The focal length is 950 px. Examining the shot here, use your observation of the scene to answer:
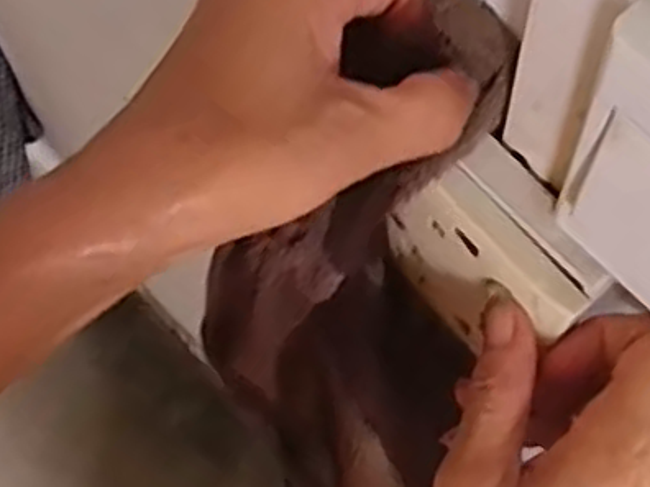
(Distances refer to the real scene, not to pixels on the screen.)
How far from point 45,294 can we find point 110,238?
2.3 cm

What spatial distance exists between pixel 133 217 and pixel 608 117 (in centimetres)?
12.6

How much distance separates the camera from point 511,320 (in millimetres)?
297

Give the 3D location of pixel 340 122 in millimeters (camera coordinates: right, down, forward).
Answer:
(5, -34, 273)

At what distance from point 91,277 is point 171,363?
3.927ft

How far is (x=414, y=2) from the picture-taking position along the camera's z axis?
310 mm

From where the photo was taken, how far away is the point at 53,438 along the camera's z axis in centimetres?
142.3

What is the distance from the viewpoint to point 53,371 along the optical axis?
144.0 cm

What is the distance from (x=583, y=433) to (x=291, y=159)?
0.379ft

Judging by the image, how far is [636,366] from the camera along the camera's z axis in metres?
0.275

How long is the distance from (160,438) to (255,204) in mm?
1198

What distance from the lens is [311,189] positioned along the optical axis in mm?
282

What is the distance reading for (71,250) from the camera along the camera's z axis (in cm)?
25.8

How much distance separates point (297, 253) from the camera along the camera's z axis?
306mm

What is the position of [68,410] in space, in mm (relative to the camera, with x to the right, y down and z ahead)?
(-375, 248, 1432)

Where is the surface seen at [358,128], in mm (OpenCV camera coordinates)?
(10, -32, 276)

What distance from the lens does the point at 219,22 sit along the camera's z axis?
281 mm
